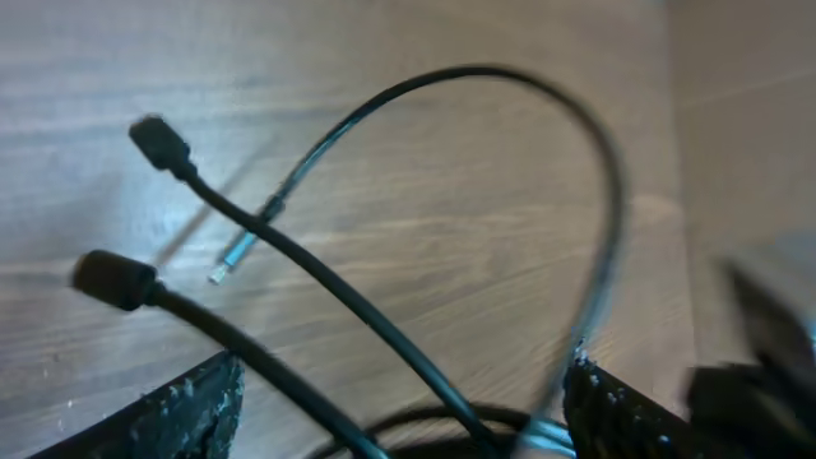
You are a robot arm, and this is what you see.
Input: Tell me whether the small black plug at <162, 145> is left or right of the end effector. Answer in JSON.
Output: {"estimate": "left"}
Input: How far ahead along the tool axis is the small black plug at <162, 145> from the TCP? Measure in cm. Answer in JSON.
Output: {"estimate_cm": 19.8}
